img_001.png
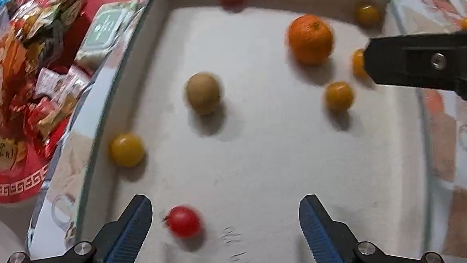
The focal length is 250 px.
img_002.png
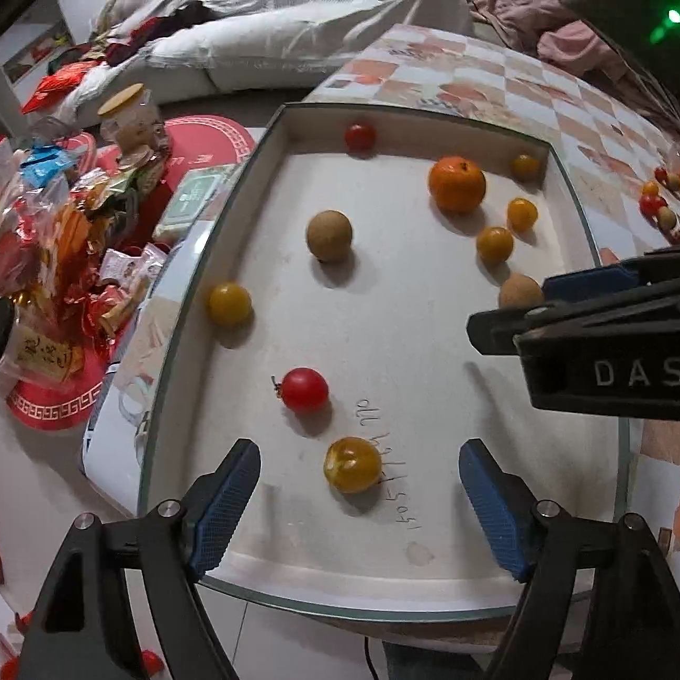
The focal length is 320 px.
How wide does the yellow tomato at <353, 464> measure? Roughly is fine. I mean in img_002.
1 inch
